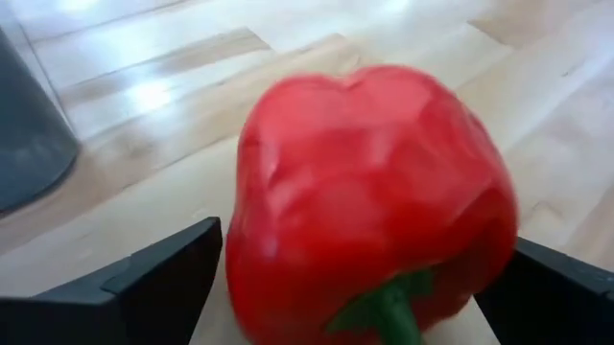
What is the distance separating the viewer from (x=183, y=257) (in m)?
0.080

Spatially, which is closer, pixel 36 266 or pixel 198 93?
pixel 36 266

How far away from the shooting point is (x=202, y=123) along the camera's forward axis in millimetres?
162

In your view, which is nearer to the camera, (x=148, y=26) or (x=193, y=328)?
(x=193, y=328)

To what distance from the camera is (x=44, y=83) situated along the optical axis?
0.172 meters

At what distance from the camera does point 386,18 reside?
22.9 cm

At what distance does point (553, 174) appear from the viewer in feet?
0.508

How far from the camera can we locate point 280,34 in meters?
0.210

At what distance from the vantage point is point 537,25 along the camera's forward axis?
0.236 m

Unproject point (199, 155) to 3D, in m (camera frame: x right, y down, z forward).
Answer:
(-0.053, -0.010, 0.150)

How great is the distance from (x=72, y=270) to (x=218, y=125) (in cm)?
8.8

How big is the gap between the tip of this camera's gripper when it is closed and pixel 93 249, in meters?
0.097

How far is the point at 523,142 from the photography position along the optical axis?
16.6 cm

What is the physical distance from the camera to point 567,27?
0.236 metres

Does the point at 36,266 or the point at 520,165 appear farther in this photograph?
the point at 520,165

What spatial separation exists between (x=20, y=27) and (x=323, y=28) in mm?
197

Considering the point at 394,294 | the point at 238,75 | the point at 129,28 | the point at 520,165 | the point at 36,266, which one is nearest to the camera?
the point at 394,294

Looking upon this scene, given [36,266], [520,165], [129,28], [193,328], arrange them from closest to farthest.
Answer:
[193,328], [36,266], [520,165], [129,28]

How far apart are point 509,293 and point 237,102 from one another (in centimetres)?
14.8

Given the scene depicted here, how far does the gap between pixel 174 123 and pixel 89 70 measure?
2.77 inches

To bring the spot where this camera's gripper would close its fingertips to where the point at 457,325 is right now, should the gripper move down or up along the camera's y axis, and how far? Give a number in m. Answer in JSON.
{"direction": "down", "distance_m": 0.036}

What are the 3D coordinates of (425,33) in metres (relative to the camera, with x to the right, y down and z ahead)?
(0.083, -0.102, 0.221)

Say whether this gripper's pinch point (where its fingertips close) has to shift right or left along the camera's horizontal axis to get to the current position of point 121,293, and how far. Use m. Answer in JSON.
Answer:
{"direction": "left", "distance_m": 0.046}

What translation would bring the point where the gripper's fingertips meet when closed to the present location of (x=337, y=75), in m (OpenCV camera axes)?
(0.007, -0.080, 0.080)

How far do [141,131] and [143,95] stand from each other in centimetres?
2.7

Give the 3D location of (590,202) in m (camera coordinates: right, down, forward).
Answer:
(0.134, 0.013, 0.147)

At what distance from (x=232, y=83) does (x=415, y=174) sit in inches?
5.75
